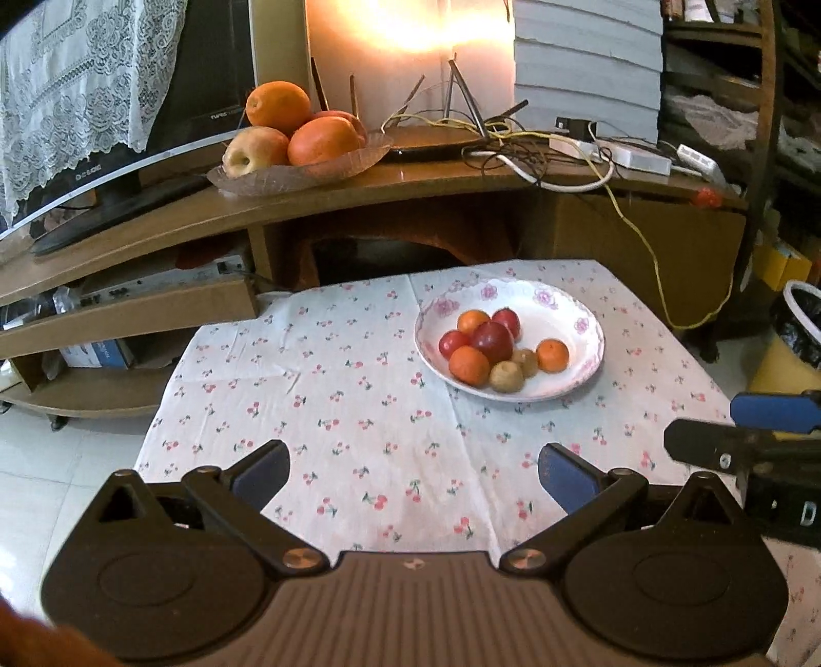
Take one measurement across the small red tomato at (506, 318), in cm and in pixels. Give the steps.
Actual size: about 3.2 cm
Edge pixels: (496, 310), (521, 331)
Size in pixels = sqrt((521 - 496)^2 + (331 - 310)^2) = 33 px
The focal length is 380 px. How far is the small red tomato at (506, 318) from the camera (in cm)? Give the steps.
Distance = focal length * actual size / size in pixels = 380 * 3.2 / 33 = 36.8 cm
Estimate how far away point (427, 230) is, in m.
0.522
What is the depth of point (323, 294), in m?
0.480
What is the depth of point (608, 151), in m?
0.575
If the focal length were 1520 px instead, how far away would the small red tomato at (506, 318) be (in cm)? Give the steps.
Distance = focal length * actual size / size in pixels = 1520 * 3.2 / 33 = 147.4 cm
